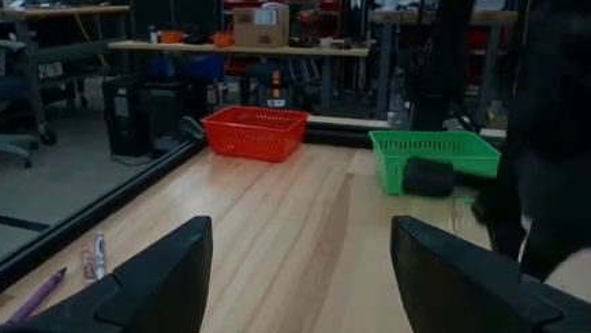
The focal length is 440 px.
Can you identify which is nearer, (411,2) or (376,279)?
(376,279)

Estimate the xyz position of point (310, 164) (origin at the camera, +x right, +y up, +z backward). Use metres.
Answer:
(0.022, 0.003, -0.697)

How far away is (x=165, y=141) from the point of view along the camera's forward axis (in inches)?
113.00

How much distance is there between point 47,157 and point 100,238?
282.5 centimetres

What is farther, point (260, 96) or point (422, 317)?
point (260, 96)

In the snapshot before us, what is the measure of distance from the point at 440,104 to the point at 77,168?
8.419 ft

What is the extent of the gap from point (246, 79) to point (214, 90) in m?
0.475

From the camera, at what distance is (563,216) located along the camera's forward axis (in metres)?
0.249

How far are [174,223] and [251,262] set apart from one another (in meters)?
0.127

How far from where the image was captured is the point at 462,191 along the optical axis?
33.3cm

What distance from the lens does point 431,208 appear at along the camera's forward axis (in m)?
0.557

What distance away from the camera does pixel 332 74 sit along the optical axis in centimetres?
267.3

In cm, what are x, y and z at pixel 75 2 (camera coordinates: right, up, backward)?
(-172.9, 129.3, -334.4)

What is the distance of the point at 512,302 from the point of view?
67 mm

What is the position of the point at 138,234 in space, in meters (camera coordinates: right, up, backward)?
(-0.178, -0.076, -0.491)

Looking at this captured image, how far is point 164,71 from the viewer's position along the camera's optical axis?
3092 millimetres

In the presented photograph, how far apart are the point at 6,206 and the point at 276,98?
1555 mm

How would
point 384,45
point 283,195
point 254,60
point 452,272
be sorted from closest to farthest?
point 452,272 < point 283,195 < point 384,45 < point 254,60

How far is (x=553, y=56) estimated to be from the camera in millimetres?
245

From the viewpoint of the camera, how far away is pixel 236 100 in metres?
2.905

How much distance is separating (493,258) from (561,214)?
0.198m

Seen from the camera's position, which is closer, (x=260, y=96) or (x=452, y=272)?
(x=452, y=272)

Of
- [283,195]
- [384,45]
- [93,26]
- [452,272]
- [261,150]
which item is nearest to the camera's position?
[452,272]
